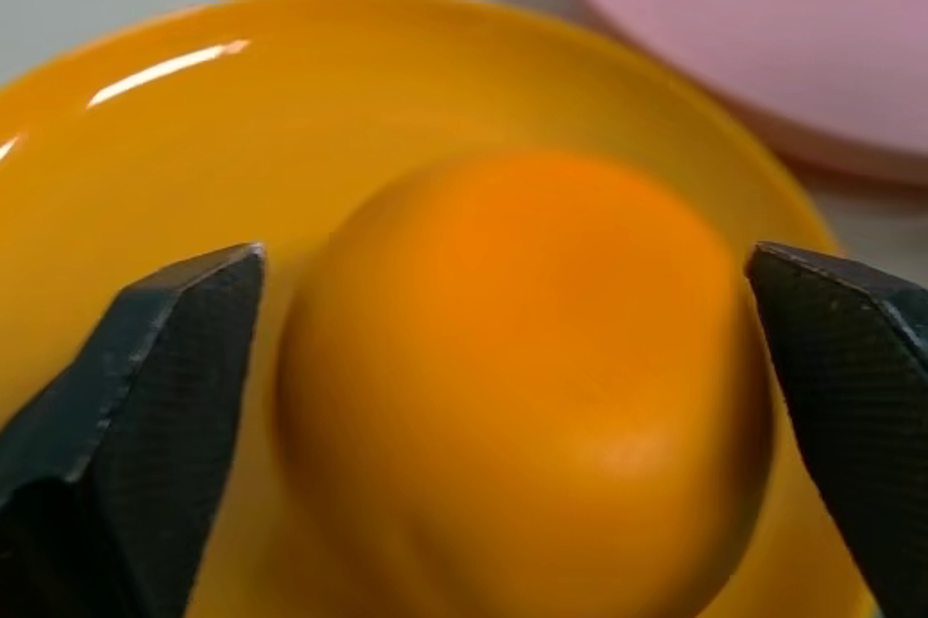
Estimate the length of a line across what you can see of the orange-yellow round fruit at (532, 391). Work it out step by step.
True span ≈ 5.9 cm
Endpoints: (279, 391), (757, 391)
Span in the image = 757 − 279 = 478 px
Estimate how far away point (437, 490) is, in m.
0.074
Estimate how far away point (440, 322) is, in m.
0.082
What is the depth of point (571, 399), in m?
0.077
